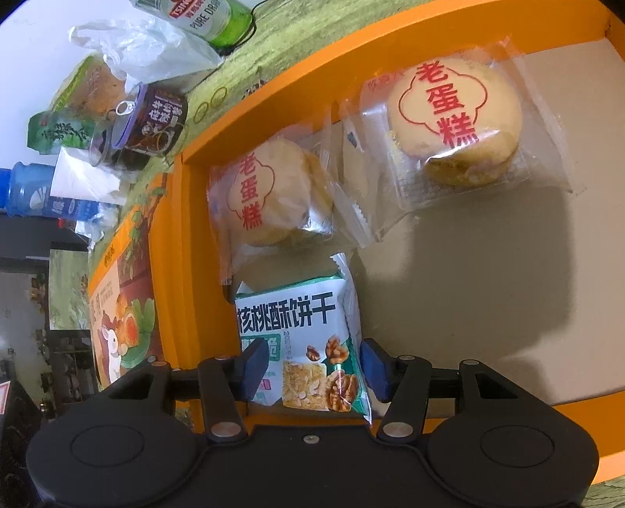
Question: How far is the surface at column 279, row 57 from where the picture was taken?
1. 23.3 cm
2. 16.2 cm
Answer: 1.

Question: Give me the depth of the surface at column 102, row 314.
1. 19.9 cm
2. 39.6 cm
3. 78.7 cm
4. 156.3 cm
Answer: 2.

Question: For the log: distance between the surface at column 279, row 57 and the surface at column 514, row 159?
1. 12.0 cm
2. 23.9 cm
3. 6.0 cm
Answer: 2.

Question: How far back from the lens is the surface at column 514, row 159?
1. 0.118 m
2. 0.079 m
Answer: 1.

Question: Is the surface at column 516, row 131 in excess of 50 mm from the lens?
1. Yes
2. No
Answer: 1.

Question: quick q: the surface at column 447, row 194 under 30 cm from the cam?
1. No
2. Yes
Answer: 2.

